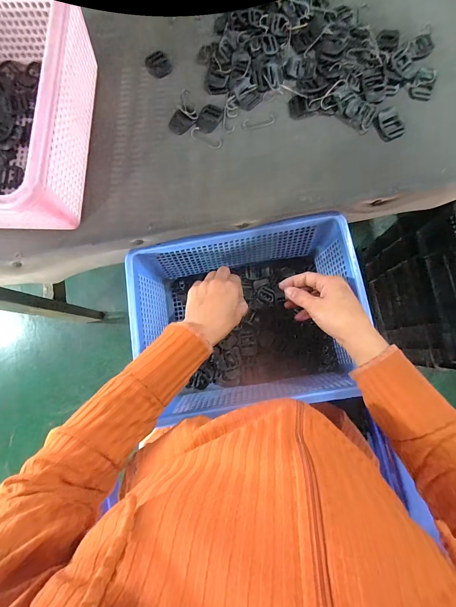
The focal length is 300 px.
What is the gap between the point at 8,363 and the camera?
108.8 centimetres

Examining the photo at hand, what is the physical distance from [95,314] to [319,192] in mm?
839

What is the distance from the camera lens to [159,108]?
0.409 meters

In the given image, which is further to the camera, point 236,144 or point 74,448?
point 236,144

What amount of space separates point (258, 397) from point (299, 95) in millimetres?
401

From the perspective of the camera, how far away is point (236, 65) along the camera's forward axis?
0.407 meters

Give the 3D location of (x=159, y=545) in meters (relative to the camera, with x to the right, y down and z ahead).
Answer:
(-0.037, 0.130, 0.159)

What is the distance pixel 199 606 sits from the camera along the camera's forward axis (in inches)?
5.33

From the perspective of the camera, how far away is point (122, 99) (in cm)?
41.5

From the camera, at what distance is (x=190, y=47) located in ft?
1.388

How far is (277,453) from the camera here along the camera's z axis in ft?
0.709

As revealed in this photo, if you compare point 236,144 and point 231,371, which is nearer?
point 236,144

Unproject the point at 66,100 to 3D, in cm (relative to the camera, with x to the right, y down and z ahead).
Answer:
(-18.1, -22.7, 33.1)

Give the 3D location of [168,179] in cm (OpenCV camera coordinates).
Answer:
(-7.9, -16.4, 39.1)

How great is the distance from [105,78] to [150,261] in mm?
265

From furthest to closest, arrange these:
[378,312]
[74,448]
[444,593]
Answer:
[378,312] → [74,448] → [444,593]

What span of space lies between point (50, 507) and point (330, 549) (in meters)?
0.207

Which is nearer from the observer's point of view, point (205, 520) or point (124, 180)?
point (205, 520)

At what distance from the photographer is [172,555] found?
15.4 cm

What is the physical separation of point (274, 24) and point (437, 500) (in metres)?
0.605

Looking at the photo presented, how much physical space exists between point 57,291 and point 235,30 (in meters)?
0.759

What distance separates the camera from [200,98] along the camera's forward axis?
0.408m

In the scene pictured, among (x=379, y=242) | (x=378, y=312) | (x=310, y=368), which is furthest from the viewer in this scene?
(x=378, y=312)
